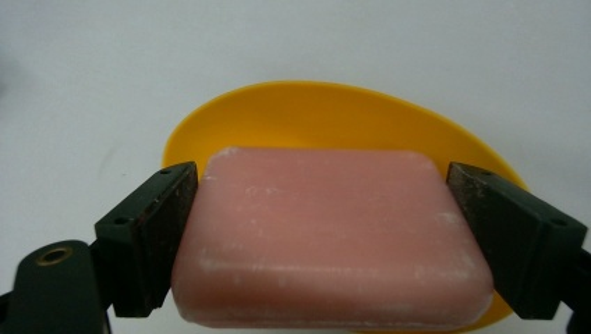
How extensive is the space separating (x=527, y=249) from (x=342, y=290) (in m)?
0.042

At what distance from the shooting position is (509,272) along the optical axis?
0.232 ft

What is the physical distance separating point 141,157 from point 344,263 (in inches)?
6.40

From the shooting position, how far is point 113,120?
0.203 m

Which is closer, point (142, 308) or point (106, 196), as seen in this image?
point (142, 308)

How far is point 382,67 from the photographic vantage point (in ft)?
0.580

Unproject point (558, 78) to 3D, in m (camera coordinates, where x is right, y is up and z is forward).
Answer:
(0.136, 0.046, 0.156)

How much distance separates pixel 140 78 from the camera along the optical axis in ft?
0.695

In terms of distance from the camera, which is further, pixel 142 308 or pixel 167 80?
pixel 167 80

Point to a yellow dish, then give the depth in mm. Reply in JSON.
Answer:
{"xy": [314, 110], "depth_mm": 124}

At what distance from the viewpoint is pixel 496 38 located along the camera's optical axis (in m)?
0.170

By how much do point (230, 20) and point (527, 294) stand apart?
21.9 cm

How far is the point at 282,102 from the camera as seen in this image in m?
0.124

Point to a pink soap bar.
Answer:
(328, 235)

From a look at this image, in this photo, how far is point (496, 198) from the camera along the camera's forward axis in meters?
0.074

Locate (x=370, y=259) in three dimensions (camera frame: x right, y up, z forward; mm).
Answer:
(17, -21, 68)

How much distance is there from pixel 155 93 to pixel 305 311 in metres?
0.187

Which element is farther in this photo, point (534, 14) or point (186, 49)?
point (186, 49)

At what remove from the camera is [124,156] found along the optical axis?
19.0cm
